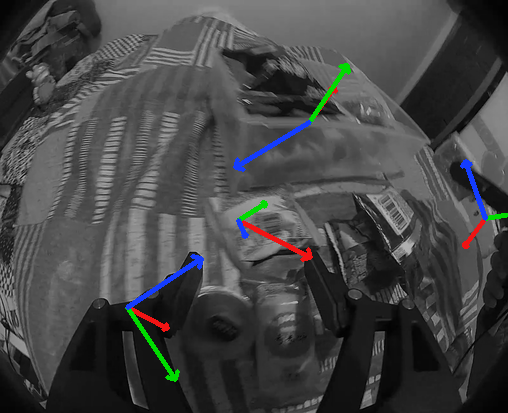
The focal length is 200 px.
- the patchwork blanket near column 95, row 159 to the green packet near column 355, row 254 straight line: 0.258 meters
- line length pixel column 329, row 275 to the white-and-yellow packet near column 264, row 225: 0.060 meters
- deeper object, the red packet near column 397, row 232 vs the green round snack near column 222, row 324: The red packet
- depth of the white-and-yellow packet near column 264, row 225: 0.135 meters
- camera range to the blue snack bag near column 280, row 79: 0.110 meters
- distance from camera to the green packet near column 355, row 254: 0.128 meters
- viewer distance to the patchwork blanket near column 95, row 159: 0.150 meters
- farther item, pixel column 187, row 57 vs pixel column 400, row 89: Pixel column 400, row 89
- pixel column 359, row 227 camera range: 0.143 meters
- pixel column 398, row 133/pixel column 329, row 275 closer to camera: Pixel column 329, row 275
